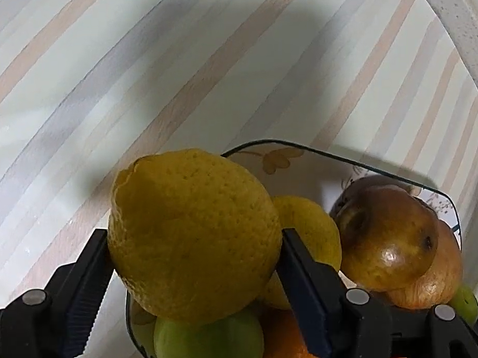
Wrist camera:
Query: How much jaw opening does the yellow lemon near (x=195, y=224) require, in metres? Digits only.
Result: 0.054
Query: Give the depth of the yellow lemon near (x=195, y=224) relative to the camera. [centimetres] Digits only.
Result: 8.6
